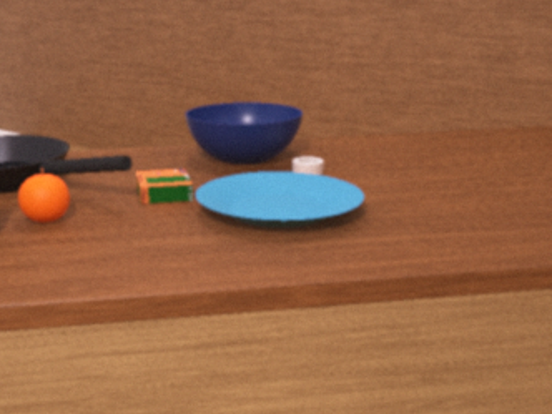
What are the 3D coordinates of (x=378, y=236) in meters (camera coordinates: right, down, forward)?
(0.124, 0.036, 0.997)

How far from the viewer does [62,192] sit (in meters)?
1.01

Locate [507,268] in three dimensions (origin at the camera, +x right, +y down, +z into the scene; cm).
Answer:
(25.1, 6.7, 90.9)

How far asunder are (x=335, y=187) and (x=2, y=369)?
1623mm

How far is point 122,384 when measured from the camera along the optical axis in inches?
91.08

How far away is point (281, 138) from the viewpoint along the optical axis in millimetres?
1290

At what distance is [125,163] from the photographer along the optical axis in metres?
1.07

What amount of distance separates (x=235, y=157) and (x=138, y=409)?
1148 millimetres

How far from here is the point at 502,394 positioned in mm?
2344

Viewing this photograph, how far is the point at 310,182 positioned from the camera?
1.17 metres

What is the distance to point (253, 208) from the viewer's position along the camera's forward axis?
1085 millimetres

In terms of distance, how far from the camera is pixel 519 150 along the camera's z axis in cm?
143.3

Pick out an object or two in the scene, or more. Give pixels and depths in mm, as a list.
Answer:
- pan (14, 155): 1325 mm
- bowl (243, 138): 1261 mm
- box (163, 187): 1111 mm
